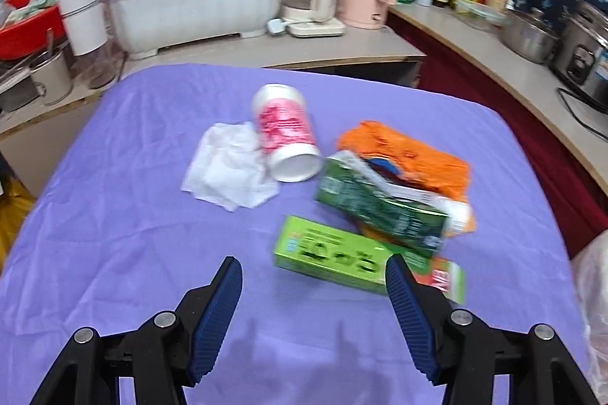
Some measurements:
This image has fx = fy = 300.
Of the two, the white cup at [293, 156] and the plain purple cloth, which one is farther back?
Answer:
The white cup is deeper.
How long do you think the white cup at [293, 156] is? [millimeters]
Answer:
Around 104 millimeters long.
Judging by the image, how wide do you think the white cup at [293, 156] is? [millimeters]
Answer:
About 51 millimeters across.
